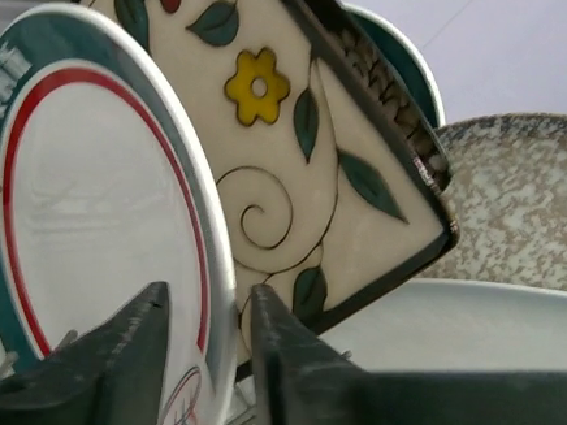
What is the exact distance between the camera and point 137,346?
0.318ft

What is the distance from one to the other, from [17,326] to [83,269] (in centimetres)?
7.8

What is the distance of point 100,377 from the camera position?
0.075 meters

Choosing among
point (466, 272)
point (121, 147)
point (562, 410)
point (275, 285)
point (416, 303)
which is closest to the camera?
point (562, 410)

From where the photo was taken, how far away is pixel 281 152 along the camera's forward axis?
22.6 centimetres

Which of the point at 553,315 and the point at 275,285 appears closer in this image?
the point at 275,285

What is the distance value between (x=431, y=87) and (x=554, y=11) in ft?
1.237

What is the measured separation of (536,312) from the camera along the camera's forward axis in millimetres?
267

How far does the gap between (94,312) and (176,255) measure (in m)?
0.070

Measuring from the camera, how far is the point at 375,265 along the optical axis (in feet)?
0.677

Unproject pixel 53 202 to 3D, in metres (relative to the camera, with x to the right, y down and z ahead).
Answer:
(-0.101, -0.005, 0.216)

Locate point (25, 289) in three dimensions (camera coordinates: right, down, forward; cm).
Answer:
(-13.3, 3.9, 24.8)

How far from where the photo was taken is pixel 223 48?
0.763 feet

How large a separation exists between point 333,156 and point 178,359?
0.329 ft

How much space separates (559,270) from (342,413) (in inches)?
12.42

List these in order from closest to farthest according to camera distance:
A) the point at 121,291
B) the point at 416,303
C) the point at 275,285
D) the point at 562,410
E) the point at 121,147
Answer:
the point at 562,410 → the point at 121,147 → the point at 121,291 → the point at 275,285 → the point at 416,303

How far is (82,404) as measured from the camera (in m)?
0.062

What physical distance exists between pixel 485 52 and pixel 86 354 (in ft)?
2.199

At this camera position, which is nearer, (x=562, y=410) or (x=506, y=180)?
(x=562, y=410)

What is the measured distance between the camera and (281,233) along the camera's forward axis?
0.231 meters

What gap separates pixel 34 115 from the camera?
20.7cm

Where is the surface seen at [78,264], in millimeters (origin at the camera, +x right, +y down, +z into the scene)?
(-90, 23, 217)

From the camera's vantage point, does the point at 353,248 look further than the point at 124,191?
Yes
